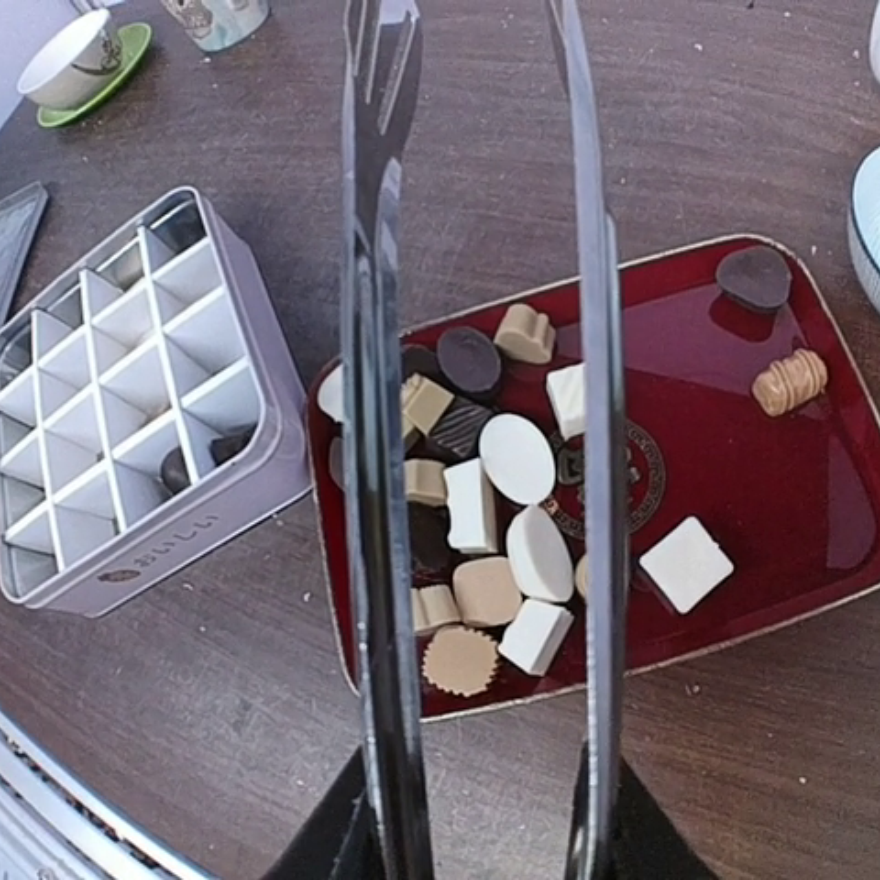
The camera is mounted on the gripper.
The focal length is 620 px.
As a diptych made by cutting this image in two, which panel shows the part of the green saucer at x=134, y=35, right or left?
left

Hooking the glossy red rectangular tray at x=803, y=495 and towing it rightward across the picture would take it which way, toward the centre or away from the centre?
away from the centre

If this photo were flipped horizontally, which side would the glossy red rectangular tray at x=803, y=495 be on, left or right?
left

